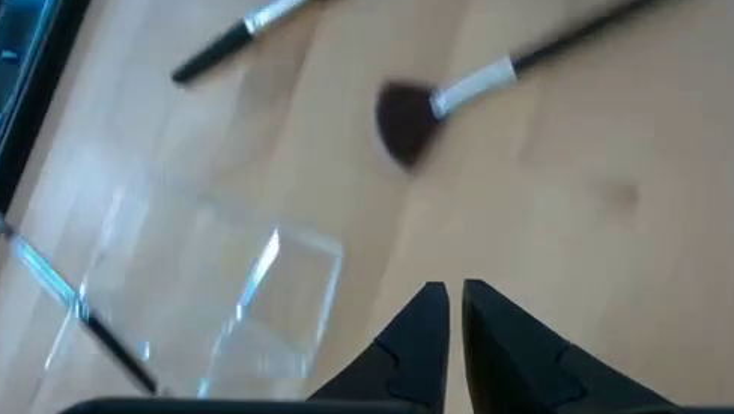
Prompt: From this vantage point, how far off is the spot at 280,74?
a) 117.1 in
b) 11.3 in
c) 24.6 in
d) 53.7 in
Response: b

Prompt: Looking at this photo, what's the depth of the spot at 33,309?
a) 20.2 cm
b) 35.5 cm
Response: b

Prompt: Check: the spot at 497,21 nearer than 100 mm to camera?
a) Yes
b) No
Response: b

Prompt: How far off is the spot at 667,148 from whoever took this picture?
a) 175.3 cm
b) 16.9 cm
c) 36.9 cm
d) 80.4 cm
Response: b

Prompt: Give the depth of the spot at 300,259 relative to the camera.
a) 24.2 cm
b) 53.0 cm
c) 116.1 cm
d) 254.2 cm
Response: a

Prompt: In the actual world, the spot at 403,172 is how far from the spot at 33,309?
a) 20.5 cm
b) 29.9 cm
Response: b

